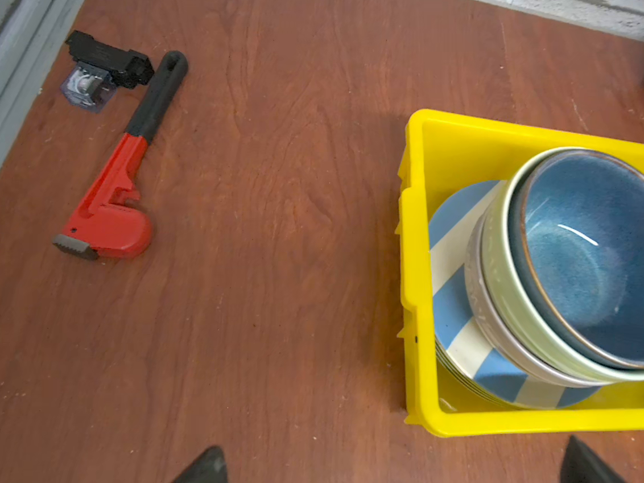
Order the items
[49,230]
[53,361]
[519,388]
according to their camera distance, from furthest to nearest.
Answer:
[49,230] → [53,361] → [519,388]

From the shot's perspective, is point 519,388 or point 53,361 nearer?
point 519,388

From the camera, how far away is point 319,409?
32.0 cm

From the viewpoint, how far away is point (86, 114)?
422 mm

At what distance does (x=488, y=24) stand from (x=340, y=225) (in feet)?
1.253

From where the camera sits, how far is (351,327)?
1.136ft

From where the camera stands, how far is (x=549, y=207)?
27.3 cm

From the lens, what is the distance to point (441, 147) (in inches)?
13.18

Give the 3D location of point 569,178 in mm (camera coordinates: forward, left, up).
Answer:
(255, -185, 44)

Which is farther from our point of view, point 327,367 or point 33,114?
point 33,114

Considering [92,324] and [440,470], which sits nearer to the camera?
[440,470]

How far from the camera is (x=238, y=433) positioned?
0.314 metres

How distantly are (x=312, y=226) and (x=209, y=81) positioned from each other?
0.195 m

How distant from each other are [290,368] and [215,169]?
0.639 feet

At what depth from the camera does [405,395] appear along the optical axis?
0.325 m

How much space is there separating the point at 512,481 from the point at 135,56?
51.2 cm

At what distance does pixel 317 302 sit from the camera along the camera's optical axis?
355 mm

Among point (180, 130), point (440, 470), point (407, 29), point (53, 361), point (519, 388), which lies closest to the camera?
point (519, 388)

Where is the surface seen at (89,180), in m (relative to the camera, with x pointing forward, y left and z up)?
(0.393, 0.202, 0.051)

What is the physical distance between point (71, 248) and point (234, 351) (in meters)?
0.147

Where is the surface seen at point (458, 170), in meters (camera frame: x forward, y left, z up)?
(0.356, -0.135, 0.065)

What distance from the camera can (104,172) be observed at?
1.245 feet

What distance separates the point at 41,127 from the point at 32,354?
0.655 feet
